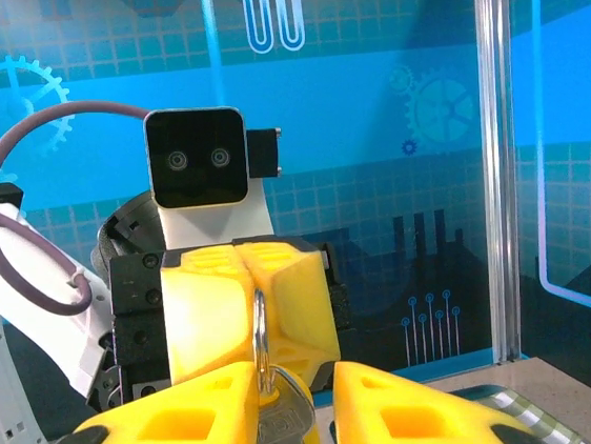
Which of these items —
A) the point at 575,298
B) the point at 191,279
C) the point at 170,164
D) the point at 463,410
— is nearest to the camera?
the point at 463,410

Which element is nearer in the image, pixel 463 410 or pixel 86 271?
pixel 463 410

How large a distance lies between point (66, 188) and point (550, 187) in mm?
810

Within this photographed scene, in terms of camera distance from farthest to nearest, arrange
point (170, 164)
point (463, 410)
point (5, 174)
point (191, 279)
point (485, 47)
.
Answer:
point (485, 47) > point (5, 174) > point (170, 164) > point (191, 279) > point (463, 410)

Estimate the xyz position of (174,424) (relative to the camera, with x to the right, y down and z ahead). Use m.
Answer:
(-0.022, 0.036, 0.072)

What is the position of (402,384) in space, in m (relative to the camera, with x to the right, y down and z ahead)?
(0.020, 0.031, 0.077)

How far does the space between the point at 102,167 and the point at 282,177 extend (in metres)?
0.297

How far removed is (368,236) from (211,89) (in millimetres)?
379

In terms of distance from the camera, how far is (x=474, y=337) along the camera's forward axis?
33.55 inches

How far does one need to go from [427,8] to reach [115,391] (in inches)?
30.47

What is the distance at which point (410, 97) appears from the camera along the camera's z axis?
0.759 meters

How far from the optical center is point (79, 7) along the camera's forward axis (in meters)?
0.626

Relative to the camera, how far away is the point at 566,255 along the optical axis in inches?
27.31

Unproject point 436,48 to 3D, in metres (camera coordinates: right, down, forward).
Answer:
(0.258, -0.316, 0.757)

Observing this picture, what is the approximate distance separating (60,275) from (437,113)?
691 mm

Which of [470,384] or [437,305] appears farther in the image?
[437,305]

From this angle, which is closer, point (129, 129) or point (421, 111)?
point (129, 129)

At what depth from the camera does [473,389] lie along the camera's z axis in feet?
2.243

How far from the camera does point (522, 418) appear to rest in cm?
60.4

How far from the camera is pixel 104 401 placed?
26.3 centimetres

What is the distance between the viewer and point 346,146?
745mm

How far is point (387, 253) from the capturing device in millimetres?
787

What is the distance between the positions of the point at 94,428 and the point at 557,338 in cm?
85.6
